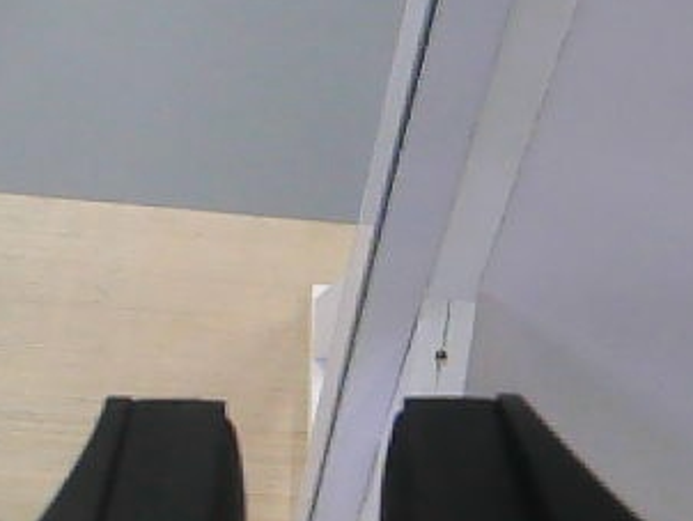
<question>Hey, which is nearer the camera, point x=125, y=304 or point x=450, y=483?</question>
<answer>Point x=450, y=483</answer>
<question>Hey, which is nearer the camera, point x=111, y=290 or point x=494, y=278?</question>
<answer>Point x=494, y=278</answer>
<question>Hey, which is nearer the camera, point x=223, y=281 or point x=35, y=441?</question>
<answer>Point x=35, y=441</answer>
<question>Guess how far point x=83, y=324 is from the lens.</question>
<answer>1.3 metres</answer>
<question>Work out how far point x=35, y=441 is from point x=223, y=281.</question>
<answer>0.3 metres</answer>
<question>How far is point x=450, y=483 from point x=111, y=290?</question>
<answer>1.3 metres</answer>
